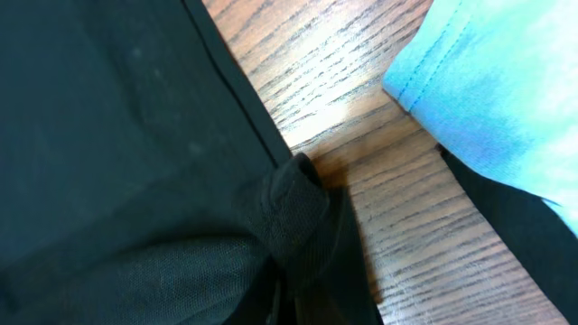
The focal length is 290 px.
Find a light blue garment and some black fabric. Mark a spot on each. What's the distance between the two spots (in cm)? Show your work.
Light blue garment: at (480, 77), depth: about 10.6 cm
Black fabric: at (538, 238), depth: about 11.5 cm
Difference across the image: about 6.8 cm
Depth difference = 11.5 - 10.6 = 0.9 cm
Total distance = sqrt(difference across the image^2 + depth difference^2) = sqrt(6.8^2 + 0.9^2) = 6.9 cm
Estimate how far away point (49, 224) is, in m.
0.187
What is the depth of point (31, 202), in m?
0.187
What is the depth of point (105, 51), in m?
0.153
